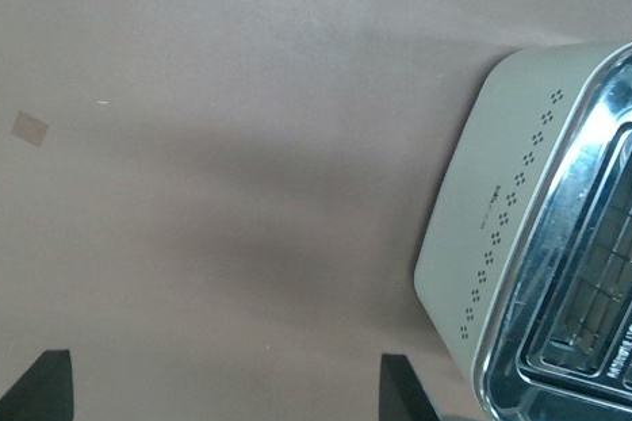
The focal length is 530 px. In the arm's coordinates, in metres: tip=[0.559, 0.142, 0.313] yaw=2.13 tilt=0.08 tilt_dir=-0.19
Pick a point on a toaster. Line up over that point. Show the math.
Toaster: at (555, 267)
Spot straight below the gripper: (268, 181)
Error right in the image: about 0.167 m
Error up in the image: about -0.016 m
Image right, in the arm's axes = (cos(yaw), sin(yaw)) = (cos(2.13), sin(2.13)) = (-0.531, 0.848)
Image up, in the arm's axes = (-sin(yaw), cos(yaw)) = (-0.848, -0.531)
Move = error right * image right + error up * image up = 0.167 * (-0.531, 0.848) + (-0.016) * (-0.848, -0.531) = (-0.075, 0.150) m
Target = tip + move = (0.559, 0.142) + (-0.075, 0.150) = (0.484, 0.292) m
Length of the move = sqrt((-0.075)^2 + 0.150^2) = 0.168 m
Lined up before the move (within 0.02 m)? 0.168 >= 0.02, so no
